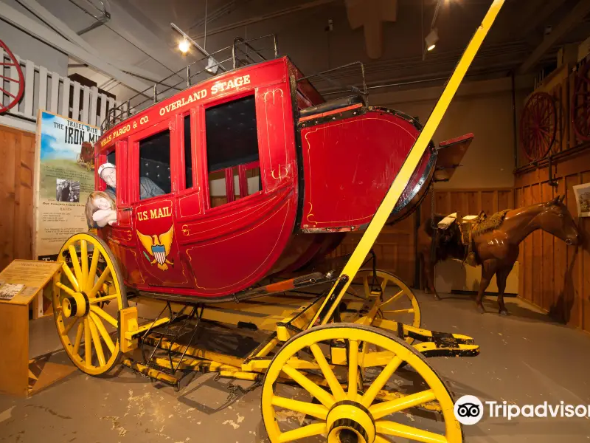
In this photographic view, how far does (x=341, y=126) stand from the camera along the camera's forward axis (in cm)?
151

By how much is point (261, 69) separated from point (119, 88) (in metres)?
4.63

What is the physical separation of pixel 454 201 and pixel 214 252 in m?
4.62

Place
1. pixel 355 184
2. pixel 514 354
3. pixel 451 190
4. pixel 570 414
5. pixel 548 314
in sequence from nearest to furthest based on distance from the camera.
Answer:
pixel 355 184
pixel 570 414
pixel 514 354
pixel 548 314
pixel 451 190

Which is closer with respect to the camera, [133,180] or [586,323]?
[133,180]

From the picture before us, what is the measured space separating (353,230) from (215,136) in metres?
1.91

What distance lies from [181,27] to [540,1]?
14.7 feet

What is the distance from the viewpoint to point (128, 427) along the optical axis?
5.38 feet

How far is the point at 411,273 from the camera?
5.14 m

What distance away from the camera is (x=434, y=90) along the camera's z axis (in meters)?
5.06

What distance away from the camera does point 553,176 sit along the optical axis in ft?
12.1

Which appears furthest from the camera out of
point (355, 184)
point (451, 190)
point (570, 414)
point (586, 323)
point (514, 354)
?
point (451, 190)

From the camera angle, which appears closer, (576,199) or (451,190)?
(576,199)

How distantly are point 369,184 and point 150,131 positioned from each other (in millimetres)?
1671

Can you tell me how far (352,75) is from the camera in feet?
15.7

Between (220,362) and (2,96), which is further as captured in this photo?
(2,96)

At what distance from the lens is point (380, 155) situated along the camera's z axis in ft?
4.89

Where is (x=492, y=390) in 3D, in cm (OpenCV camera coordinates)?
(143, 122, 206)

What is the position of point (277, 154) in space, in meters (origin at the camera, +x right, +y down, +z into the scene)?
(-0.11, -0.40, 1.65)

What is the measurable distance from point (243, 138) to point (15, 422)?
2676 millimetres

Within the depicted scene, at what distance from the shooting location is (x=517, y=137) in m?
4.72

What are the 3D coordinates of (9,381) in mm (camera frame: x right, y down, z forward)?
(-2040, 1138, 1930)

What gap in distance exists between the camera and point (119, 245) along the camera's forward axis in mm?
2361
